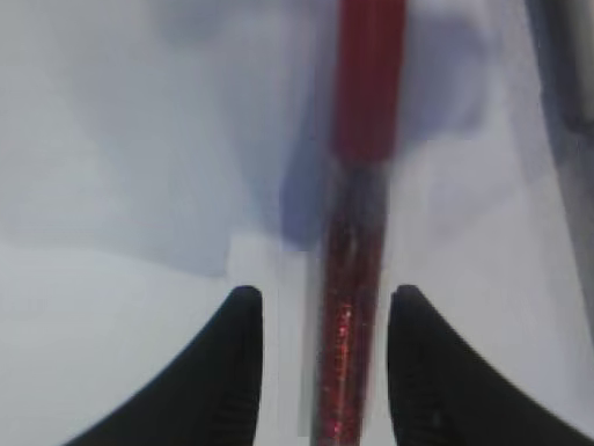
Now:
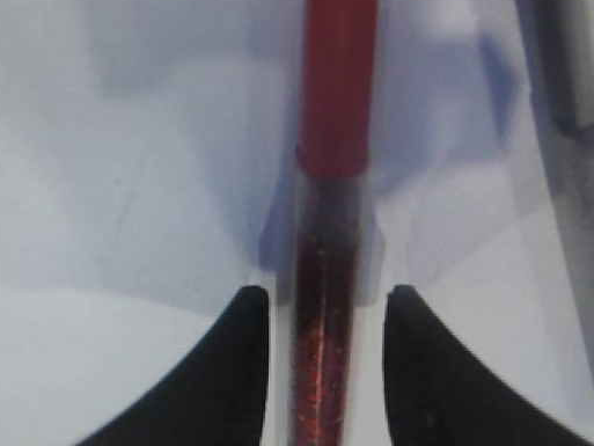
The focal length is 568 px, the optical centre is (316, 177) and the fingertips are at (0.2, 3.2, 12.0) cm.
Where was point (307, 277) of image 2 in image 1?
[336, 254]
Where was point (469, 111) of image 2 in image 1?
[484, 104]
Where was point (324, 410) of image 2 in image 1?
[349, 383]
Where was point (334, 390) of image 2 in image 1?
[358, 365]
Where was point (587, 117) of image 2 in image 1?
[592, 112]
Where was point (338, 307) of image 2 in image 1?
[364, 284]
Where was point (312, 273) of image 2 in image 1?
[340, 251]
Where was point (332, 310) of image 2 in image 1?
[359, 287]
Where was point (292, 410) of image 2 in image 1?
[318, 383]
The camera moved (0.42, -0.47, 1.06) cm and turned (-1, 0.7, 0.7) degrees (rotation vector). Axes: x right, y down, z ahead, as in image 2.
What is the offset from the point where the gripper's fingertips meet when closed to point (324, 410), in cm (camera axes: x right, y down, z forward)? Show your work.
Match in image 1: (349, 383)
Lens distortion: small
Corrected for the turn = (349, 383) rotated by (1, -0.7, -0.7) degrees = (344, 371)
Disparity in y = 371 - 410 = -39 px
Pixels from centre = 371 - 177 = 194 px
Depth = (focal length * move down - pixels from centre * move ahead) / disparity = (568 * (-0.47) - 194 * 1.06) / (-39) = (-266.96 - 205.64) / (-39) = -472.6 / (-39) = 12.1 cm
Right of the camera = (x - centre x) * depth / focal length = (324 - 316) * 12.1 / 568 = 0.2 cm
Down from the camera = (y - centre y) * depth / focal length = (410 - 177) * 12.1 / 568 = 5.0 cm
Offset = (right, down, depth) - fingertips = (0.2, 5.0, 12.1) - (0.2, 3.2, 12.0) = (0.0, 1.8, 0.1) cm
Would the fingertips close on that exact spot? maybe
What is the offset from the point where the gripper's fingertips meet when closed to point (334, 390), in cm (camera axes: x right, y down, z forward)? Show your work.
Match in image 1: (358, 365)
Lens distortion: small
Corrected for the turn = (358, 365) rotated by (1, -0.7, -0.7) degrees = (353, 353)
Disparity in y = 353 - 390 = -37 px
Pixels from centre = 353 - 177 = 176 px
Depth = (focal length * move down - pixels from centre * move ahead) / disparity = (568 * (-0.47) - 176 * 1.06) / (-37) = (-266.96 - 186.56) / (-37) = -453.52 / (-37) = 12.3 cm
Right of the camera = (x - centre x) * depth / focal length = (334 - 316) * 12.3 / 568 = 0.4 cm
Down from the camera = (y - centre y) * depth / focal length = (390 - 177) * 12.3 / 568 = 4.6 cm
Offset = (right, down, depth) - fingertips = (0.4, 4.6, 12.3) - (0.2, 3.2, 12.0) = (0.2, 1.4, 0.3) cm
Would the fingertips close on that exact spot? maybe
